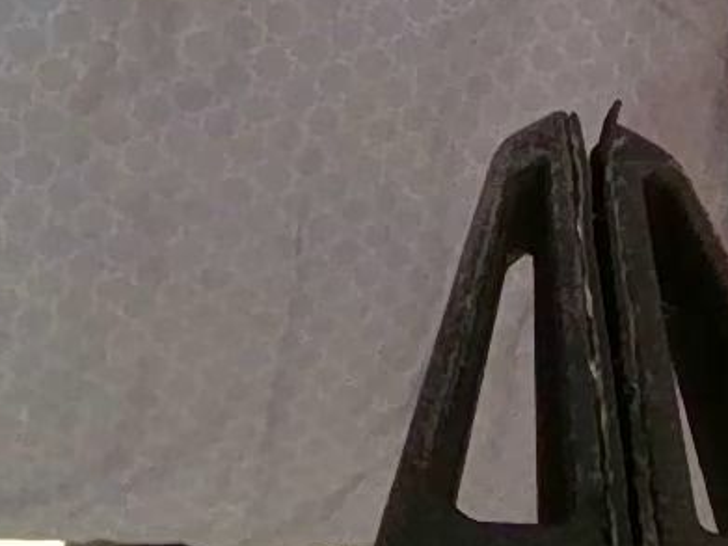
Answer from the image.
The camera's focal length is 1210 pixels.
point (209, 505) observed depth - 29 cm.
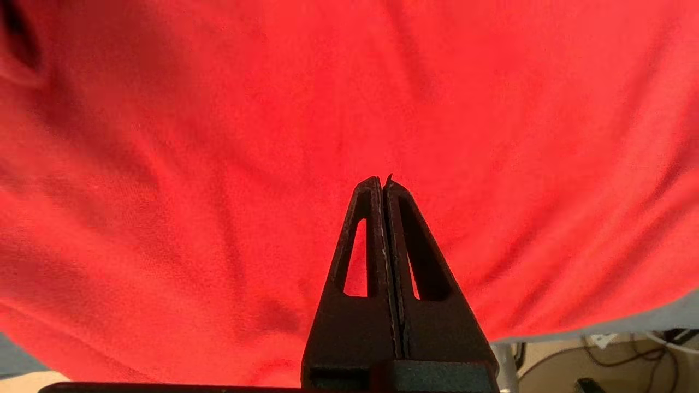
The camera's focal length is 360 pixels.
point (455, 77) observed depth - 15 cm.
